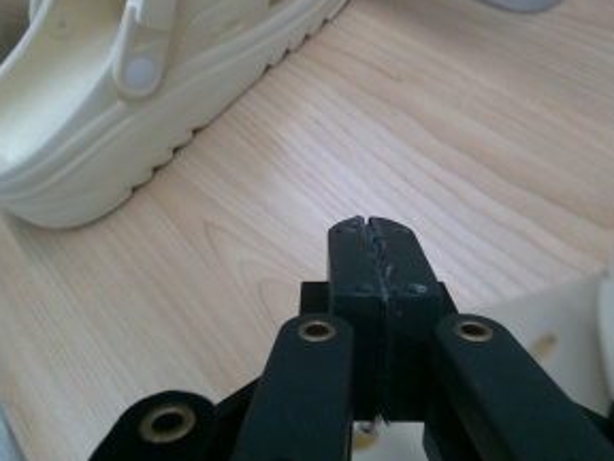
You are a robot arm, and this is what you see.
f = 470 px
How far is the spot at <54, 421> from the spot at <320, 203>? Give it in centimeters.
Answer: 15.7 centimeters
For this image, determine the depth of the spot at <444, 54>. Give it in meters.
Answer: 0.250 meters
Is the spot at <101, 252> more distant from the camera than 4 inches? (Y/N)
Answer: Y
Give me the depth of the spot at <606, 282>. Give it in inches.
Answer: 7.0 inches
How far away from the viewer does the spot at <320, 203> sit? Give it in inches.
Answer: 9.0 inches
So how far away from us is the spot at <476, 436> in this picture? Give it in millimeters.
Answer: 57 millimeters
